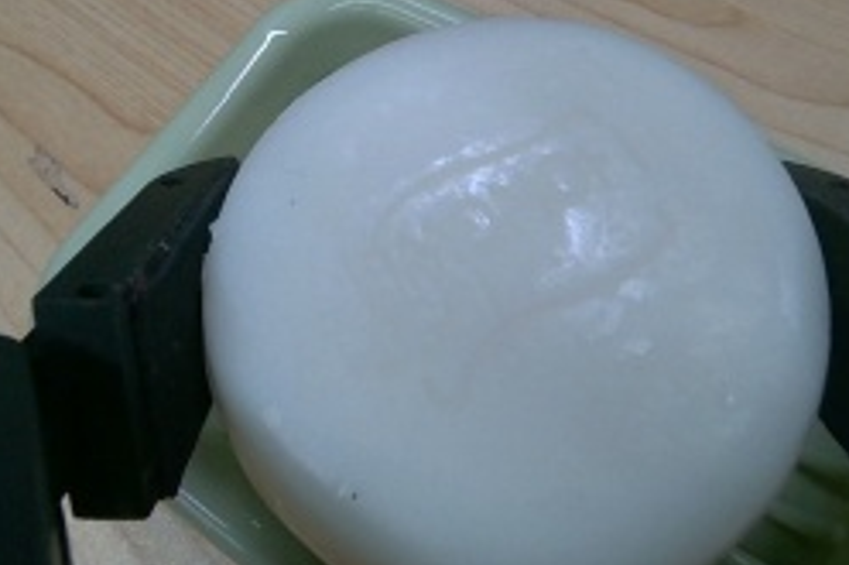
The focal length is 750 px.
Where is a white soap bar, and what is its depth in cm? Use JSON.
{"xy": [518, 292], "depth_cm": 6.9}
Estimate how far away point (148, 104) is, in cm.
16.1
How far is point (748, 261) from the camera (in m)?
0.071
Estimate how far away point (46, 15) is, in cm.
17.5
